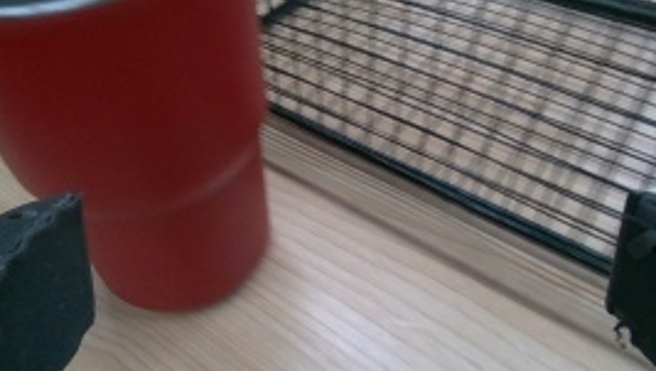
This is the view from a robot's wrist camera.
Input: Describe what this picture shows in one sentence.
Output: A red cup stands on a light wooden surface beside a black wire basket or rack, with dark gripper fingers at the left and right edges.
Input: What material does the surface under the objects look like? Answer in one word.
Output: Wood
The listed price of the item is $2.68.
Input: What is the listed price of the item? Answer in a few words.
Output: It is $2.68.
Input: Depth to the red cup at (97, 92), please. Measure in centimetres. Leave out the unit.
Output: 11.4
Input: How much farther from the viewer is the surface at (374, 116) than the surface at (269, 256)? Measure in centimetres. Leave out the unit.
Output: 5.5
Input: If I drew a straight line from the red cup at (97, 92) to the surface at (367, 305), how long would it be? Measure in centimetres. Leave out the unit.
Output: 12.7
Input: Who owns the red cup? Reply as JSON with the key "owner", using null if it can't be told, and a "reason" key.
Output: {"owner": null, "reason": "The photo doesn't show who owns the cup."}
